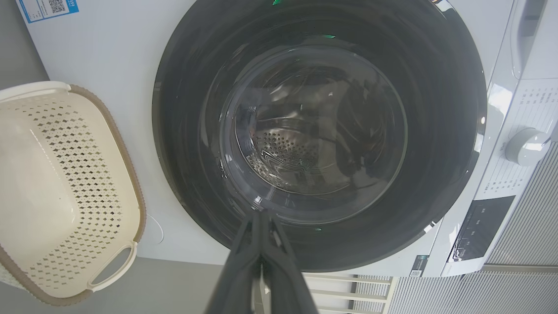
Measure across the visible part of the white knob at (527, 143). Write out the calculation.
True span ≈ 5.2 cm
Endpoints: (519, 164), (534, 128)
Span in the image = √((534 − 519)² + (164 − 128)²) = 39 px
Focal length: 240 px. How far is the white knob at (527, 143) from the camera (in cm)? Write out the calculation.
Distance = focal length × true span / span in the image = 240 × 5.2 / 39 = 32.0 cm
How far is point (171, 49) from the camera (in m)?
0.306
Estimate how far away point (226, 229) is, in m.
0.418
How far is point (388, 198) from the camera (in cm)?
37.4
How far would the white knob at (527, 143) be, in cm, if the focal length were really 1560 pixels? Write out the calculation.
Distance = focal length × true span / span in the image = 1560 × 5.2 / 39 = 208.0 cm
